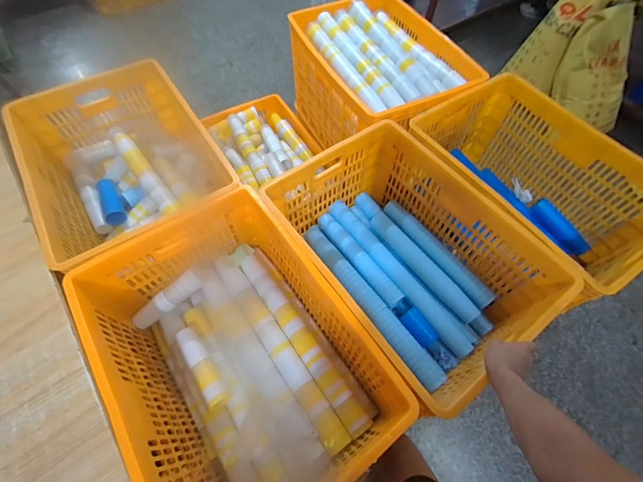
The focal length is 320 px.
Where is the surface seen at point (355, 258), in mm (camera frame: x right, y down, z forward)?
(105, 52, 986)

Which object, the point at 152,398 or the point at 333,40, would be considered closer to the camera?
the point at 152,398

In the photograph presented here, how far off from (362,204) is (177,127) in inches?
28.83

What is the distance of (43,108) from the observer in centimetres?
99.2

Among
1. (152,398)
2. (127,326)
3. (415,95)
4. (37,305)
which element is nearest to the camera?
(37,305)

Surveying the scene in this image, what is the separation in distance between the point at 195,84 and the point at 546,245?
2154mm

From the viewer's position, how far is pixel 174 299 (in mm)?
894

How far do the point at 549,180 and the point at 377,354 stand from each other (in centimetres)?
95.7

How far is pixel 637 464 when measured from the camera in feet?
4.495

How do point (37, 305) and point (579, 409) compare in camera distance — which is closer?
point (37, 305)

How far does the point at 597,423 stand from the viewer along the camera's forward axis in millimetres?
1402

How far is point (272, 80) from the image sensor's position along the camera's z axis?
2166 millimetres

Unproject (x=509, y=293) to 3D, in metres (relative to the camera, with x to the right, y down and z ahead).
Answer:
(0.549, 0.152, 0.942)

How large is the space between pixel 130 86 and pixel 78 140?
0.253 m

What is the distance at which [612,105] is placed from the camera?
1.798 metres

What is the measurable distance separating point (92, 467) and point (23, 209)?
1.979 ft

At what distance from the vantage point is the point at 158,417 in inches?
27.66

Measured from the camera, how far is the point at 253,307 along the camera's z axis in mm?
889

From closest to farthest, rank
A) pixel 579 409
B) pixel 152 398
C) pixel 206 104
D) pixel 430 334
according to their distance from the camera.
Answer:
1. pixel 152 398
2. pixel 430 334
3. pixel 579 409
4. pixel 206 104

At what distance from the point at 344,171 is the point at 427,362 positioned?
1.943 ft

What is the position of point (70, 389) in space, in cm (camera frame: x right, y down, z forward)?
(-45.1, 26.7, 58.1)

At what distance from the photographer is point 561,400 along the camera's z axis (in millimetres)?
1413

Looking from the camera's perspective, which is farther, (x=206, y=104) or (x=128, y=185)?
(x=206, y=104)
